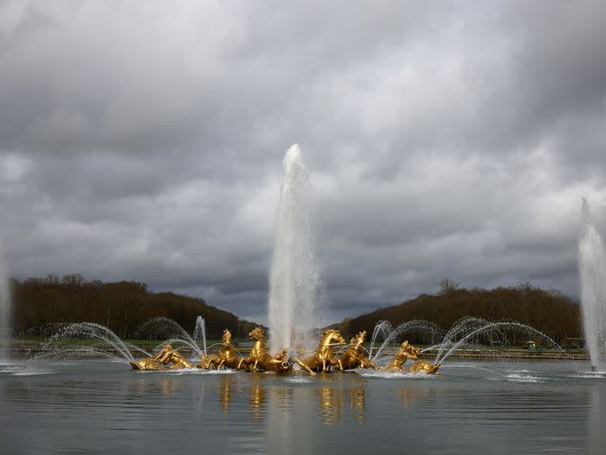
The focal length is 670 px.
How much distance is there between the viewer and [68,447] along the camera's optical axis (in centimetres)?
1266

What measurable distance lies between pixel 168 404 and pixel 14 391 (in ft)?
25.0

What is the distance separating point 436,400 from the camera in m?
22.2

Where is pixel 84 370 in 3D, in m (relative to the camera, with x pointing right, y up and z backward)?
(-12.37, -8.08, -37.81)

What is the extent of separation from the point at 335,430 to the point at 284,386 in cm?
1174

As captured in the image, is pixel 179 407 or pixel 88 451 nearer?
pixel 88 451

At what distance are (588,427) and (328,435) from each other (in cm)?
662

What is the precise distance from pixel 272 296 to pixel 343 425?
2156 centimetres

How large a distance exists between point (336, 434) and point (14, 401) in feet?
37.9

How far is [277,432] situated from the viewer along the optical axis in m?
14.7

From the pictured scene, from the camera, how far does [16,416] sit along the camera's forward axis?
17.1 m

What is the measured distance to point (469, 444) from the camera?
1348cm

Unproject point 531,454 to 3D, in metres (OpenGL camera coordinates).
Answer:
(4.26, -4.23, -12.56)

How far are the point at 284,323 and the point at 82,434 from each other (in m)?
23.2

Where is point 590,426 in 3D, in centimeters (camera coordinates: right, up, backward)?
(701, -484, -1643)

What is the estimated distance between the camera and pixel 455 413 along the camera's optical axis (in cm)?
1846

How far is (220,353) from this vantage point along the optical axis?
35602mm

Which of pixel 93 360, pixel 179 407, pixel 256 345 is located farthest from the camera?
pixel 93 360

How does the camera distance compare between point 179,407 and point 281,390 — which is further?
point 281,390

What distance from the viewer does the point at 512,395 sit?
79.4 ft

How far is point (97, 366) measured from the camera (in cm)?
4318

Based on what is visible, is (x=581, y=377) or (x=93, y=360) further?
(x=93, y=360)

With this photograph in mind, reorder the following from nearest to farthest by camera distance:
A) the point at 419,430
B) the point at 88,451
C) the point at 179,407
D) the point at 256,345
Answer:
the point at 88,451 → the point at 419,430 → the point at 179,407 → the point at 256,345
